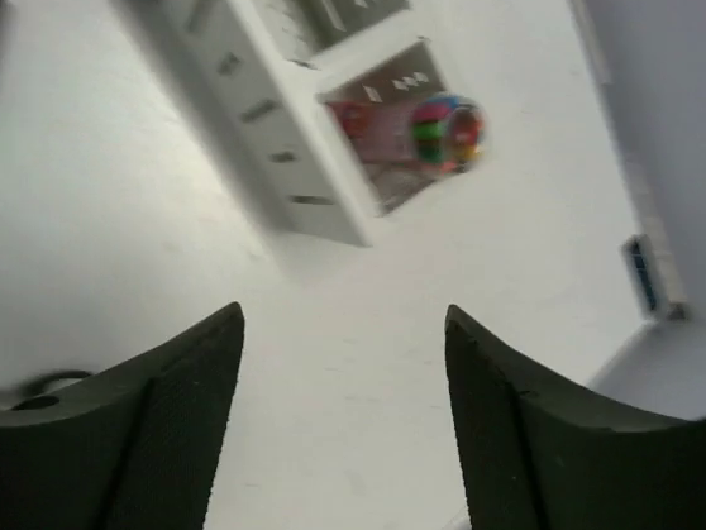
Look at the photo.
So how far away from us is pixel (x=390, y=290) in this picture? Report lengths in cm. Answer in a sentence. The photo places pixel (x=390, y=290) at a depth of 44 cm.
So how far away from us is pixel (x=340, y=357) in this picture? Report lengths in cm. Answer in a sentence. The photo places pixel (x=340, y=357) at a depth of 43 cm.
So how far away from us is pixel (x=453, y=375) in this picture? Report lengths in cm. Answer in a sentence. The photo places pixel (x=453, y=375) at a depth of 14 cm.
